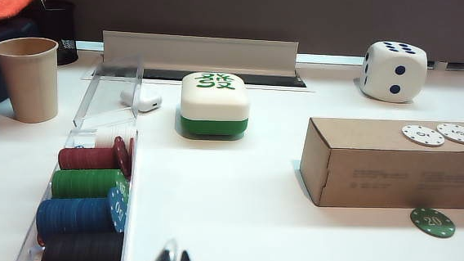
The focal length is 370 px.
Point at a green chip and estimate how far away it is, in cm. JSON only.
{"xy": [428, 220], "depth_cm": 35.6}
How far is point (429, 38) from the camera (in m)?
0.737
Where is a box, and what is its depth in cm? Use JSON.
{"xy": [359, 163], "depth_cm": 34.7}
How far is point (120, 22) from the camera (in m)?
0.711
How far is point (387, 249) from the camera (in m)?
0.321
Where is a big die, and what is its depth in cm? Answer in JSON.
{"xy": [394, 66], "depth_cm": 58.6}
